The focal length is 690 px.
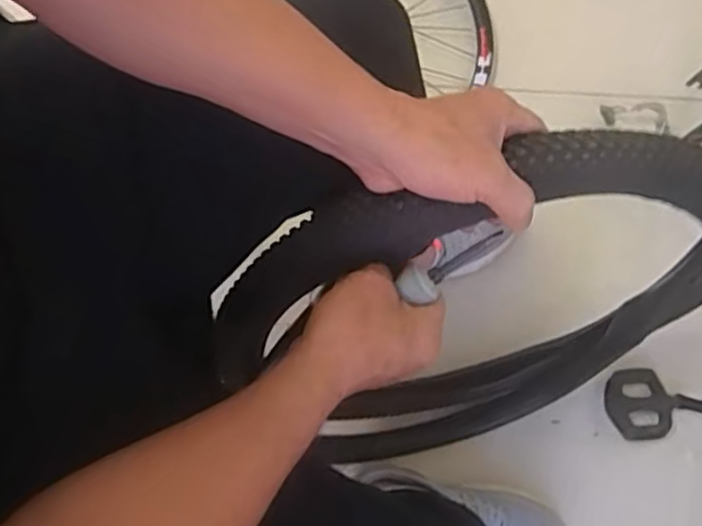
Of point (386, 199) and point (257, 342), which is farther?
point (257, 342)

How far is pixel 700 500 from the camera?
890 millimetres

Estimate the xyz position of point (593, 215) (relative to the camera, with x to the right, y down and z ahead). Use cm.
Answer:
(37.4, -7.4, 104.6)

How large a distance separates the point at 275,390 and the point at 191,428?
0.053m

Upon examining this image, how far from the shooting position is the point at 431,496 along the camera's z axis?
1.658 feet

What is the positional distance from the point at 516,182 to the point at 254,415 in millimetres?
216

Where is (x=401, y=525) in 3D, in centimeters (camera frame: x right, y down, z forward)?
(3.6, 18.6, 48.6)

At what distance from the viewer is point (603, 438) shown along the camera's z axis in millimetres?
929

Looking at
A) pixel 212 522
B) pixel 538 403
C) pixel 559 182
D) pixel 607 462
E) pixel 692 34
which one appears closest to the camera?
pixel 212 522

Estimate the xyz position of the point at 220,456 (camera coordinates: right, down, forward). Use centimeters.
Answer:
(-6.7, 9.9, 35.5)

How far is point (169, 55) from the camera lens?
0.380m

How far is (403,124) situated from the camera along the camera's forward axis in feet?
1.343

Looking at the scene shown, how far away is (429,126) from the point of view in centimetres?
41.5

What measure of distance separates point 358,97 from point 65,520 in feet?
0.879

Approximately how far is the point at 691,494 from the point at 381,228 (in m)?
0.684

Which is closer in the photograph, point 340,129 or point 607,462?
point 340,129

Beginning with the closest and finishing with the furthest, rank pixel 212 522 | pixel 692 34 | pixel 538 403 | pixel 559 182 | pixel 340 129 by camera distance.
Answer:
1. pixel 212 522
2. pixel 340 129
3. pixel 559 182
4. pixel 538 403
5. pixel 692 34

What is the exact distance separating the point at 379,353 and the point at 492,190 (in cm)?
12.6

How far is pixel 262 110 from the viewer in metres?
0.413

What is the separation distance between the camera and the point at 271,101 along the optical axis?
0.404m

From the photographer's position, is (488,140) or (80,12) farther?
(488,140)

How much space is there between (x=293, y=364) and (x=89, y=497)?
13.4 centimetres

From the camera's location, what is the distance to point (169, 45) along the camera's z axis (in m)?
0.375
